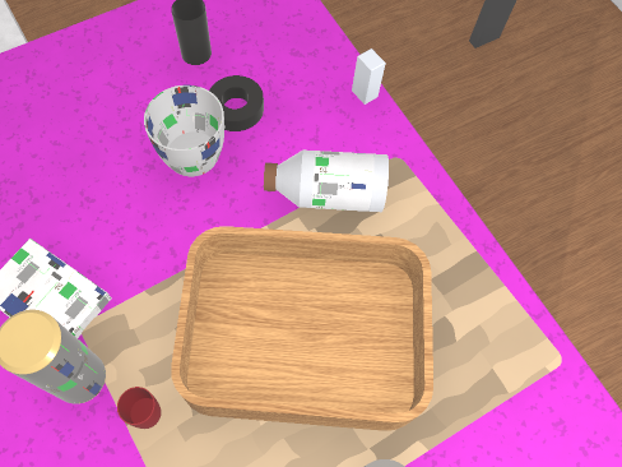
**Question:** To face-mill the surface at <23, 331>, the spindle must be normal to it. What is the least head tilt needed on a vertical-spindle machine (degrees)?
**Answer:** 0°

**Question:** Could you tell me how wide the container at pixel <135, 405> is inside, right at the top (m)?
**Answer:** 0.032 m

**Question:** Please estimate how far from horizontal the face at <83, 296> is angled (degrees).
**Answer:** 0°

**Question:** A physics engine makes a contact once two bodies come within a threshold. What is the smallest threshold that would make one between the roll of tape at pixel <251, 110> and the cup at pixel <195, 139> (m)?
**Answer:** 0.012 m

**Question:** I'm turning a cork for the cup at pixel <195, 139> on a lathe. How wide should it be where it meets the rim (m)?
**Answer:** 0.081 m

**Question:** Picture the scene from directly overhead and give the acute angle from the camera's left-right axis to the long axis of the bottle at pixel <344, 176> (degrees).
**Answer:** 3°

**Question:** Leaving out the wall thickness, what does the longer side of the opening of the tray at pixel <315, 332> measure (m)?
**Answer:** 0.220 m

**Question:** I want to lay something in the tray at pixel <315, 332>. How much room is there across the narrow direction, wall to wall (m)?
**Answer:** 0.164 m

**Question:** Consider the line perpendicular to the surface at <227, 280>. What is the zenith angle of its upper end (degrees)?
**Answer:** 0°

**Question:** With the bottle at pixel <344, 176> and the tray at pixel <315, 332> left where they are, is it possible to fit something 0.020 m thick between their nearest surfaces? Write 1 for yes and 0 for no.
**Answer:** 1

